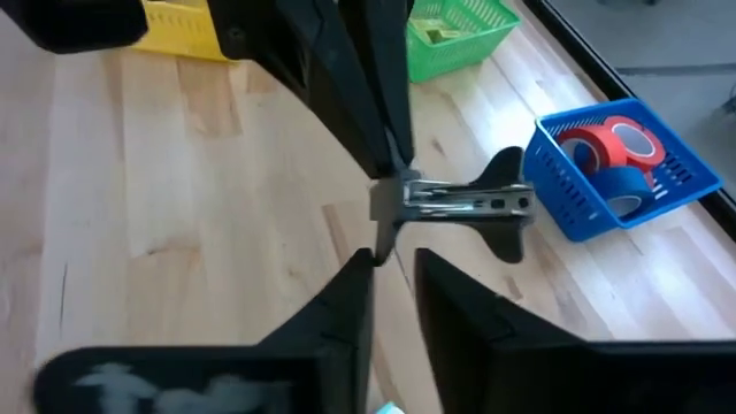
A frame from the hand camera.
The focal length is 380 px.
[INFO] the blue basket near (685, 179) vs the blue tape roll near (619, 182) closer to fingers: the blue tape roll
